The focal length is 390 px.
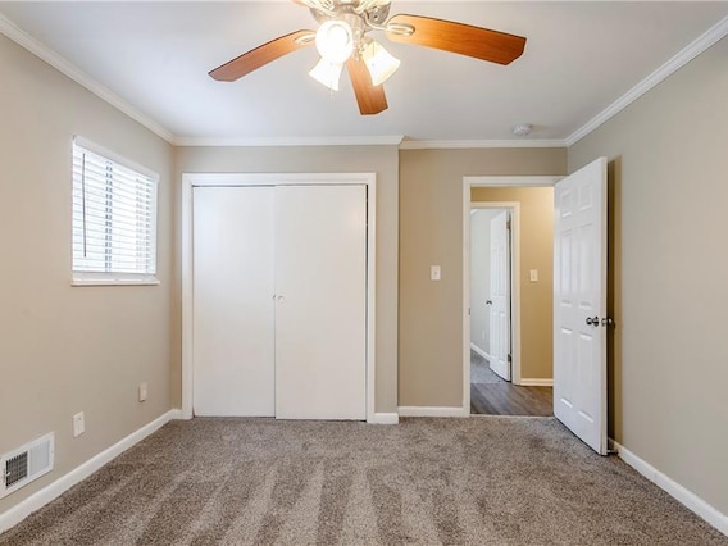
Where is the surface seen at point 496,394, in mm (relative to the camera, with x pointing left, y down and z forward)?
(-1338, 1225, 3963)

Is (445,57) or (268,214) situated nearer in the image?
(445,57)

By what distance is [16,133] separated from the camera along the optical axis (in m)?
1.77

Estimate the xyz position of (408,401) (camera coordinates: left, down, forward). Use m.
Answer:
(-0.36, 1.07, 3.24)

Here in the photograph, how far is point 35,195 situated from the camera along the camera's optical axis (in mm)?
1874

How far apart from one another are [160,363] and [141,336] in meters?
0.36

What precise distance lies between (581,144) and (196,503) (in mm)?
3468

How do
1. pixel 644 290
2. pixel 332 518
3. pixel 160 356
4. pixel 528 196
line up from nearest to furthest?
pixel 332 518 < pixel 644 290 < pixel 160 356 < pixel 528 196

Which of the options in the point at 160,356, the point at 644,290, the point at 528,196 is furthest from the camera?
the point at 528,196

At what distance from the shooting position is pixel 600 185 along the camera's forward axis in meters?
2.52

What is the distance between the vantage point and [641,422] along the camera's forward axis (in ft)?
7.64

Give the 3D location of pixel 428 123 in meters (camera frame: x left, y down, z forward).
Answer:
(-0.47, -1.09, 2.84)

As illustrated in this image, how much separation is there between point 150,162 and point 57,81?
0.85 meters

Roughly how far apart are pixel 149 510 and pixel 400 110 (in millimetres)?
2674

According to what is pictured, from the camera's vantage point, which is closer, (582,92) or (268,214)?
(582,92)

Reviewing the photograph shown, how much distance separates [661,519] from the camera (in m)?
1.86

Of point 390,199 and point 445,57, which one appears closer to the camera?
point 445,57

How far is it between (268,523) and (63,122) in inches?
90.0

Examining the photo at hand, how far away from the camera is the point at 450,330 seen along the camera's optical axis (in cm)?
326

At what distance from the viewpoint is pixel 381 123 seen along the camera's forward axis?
9.28 feet

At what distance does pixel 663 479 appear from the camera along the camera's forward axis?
6.97 feet

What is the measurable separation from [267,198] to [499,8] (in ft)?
6.94

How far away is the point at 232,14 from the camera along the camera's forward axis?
5.44 ft
